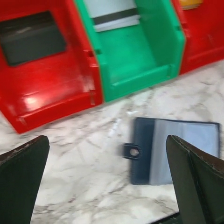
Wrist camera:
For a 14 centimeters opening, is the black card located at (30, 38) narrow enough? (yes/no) yes
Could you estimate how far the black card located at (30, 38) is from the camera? 290 millimeters
